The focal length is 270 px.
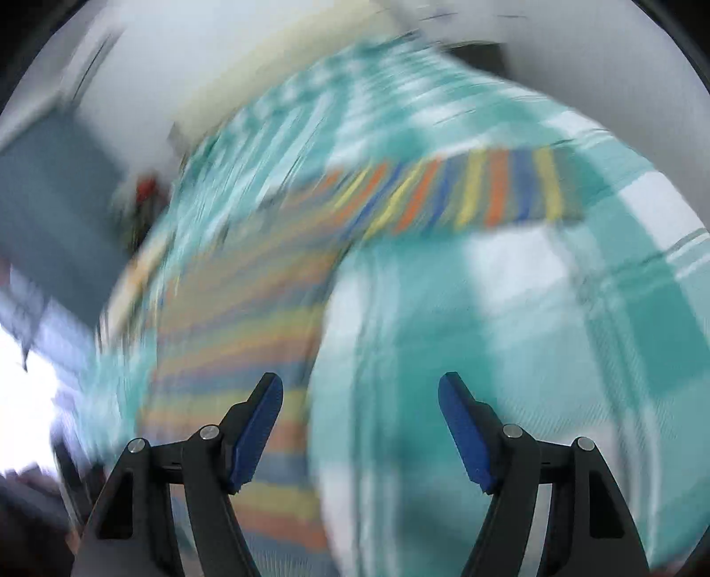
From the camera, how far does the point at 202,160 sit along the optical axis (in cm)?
131.3

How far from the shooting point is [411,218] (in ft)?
0.891

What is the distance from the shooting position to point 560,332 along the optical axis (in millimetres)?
147

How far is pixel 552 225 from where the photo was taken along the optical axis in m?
0.184

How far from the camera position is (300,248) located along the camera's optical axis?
32.6 cm

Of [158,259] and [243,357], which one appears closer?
[243,357]

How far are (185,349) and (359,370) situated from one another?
301mm

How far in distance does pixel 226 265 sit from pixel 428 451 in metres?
0.411

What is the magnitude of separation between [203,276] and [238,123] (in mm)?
1299

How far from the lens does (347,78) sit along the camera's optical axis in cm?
100.3

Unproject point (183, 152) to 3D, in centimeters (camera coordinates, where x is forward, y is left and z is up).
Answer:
(156.1, 137.4, 119.9)

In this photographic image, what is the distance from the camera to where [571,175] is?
188mm

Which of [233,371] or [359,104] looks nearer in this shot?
[233,371]

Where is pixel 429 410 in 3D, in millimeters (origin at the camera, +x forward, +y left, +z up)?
(166, -46, -69)

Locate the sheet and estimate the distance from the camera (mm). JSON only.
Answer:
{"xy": [510, 319], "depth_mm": 170}

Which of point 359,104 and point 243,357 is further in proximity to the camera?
point 359,104

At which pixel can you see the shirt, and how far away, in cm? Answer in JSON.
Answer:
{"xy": [240, 319], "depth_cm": 31.4}

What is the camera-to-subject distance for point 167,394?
0.320 m

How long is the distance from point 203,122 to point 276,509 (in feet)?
6.982
